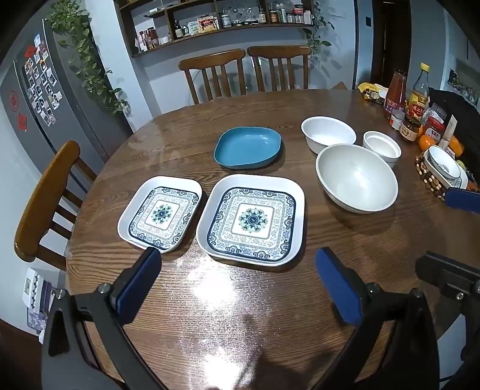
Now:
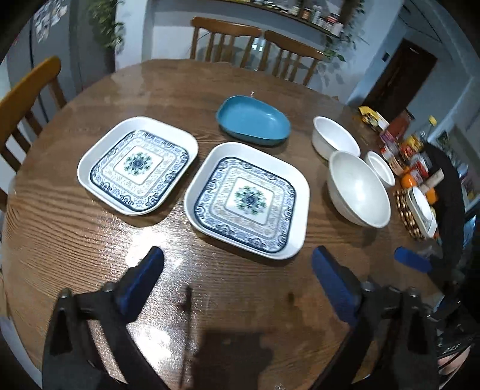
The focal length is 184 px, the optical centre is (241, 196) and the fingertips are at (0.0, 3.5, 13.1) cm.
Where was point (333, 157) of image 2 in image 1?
[319, 158]
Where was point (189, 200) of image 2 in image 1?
[201, 233]
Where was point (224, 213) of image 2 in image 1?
[231, 236]
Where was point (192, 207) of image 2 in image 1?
[206, 238]
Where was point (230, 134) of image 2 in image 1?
[230, 168]
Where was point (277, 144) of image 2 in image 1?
[272, 161]
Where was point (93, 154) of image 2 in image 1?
[127, 215]
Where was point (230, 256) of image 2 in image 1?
[241, 271]
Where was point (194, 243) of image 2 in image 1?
[212, 266]
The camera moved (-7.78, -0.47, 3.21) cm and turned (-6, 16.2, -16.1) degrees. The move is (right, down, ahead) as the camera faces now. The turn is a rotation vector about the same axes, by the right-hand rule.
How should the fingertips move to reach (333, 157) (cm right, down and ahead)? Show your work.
In image 1: (319, 158)
Lens distortion: large, but it mostly cancels out here
Without the rotation = (319, 158) rotated by (6, -16.2, 16.1) degrees = (274, 156)
Parallax in x = 274 - 333 = -59 px
Pixels from centre = 274 - 241 = 33 px
Depth = (focal length * move right - pixels from centre * move ahead) / parallax = (184 * (-7.78) - 33 * 3.21) / (-59) = (-1431.52 - 105.93) / (-59) = -1537.45 / (-59) = 26.1 cm
Right of the camera: about 14.6 cm
Down from the camera: about -6.0 cm
From the fingertips = (right, down, depth) - fingertips = (14.6, -6.0, 26.1) - (0.0, 3.5, 13.1) = (14.6, -9.5, 13.0) cm
Would the fingertips close on that exact spot? no
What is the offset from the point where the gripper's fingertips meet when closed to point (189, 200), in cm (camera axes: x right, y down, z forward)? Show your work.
In image 1: (201, 233)
Lens distortion: small
Without the rotation = (201, 233) rotated by (6, -16.2, 16.1) degrees = (136, 195)
Parallax in x = 136 - 189 = -53 px
Pixels from centre = 136 - 241 = -105 px
Depth = (focal length * move right - pixels from centre * move ahead) / parallax = (184 * (-7.78) - (-105) * 3.21) / (-53) = (-1431.52 - (-337.05)) / (-53) = -1094.47 / (-53) = 20.7 cm
Right of the camera = (x - centre x) * depth / focal length = (189 - 241) * 20.7 / 184 = -5.8 cm
Down from the camera = (y - centre y) * depth / focal length = (200 - 196) * 20.7 / 184 = 0.5 cm
From the fingertips = (right, down, depth) - fingertips = (-5.8, 0.5, 20.7) - (0.0, 3.5, 13.1) = (-5.8, -3.0, 7.6) cm
Would the fingertips close on that exact spot? no
